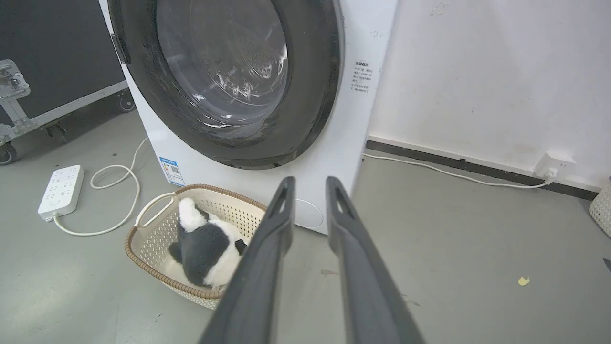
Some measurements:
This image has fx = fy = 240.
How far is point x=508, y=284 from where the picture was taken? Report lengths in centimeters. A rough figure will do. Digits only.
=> 61
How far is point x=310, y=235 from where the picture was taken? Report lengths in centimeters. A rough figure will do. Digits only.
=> 71
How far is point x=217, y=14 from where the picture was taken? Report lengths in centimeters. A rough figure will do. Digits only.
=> 46
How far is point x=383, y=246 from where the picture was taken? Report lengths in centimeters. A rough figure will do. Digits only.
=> 69
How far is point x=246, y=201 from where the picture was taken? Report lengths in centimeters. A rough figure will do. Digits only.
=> 61
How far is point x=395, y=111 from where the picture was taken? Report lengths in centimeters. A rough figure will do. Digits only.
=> 94
